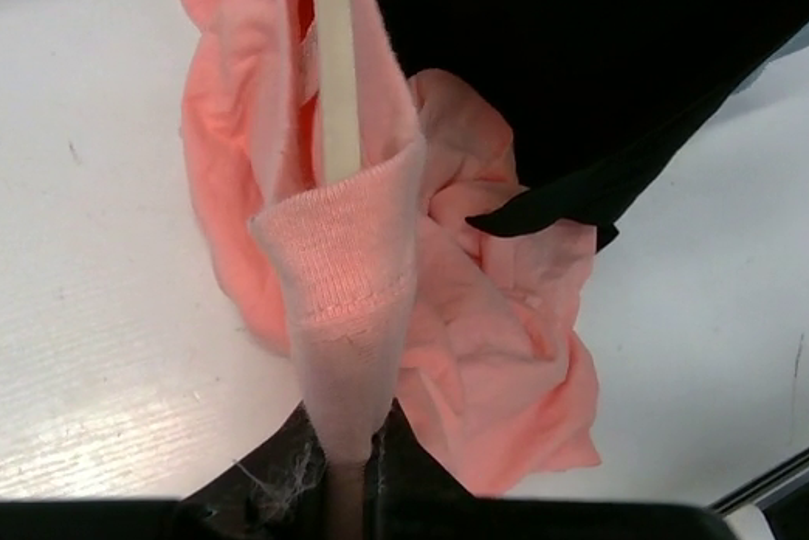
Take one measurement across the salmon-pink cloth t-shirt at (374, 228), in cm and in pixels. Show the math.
True size: about 21.0 cm
Opposite edges: (243, 311), (510, 144)
Size in pixels = sqrt((510 - 243)^2 + (311 - 144)^2) = 315 px
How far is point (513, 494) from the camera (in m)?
0.417
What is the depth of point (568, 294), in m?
0.443
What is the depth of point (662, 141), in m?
0.296
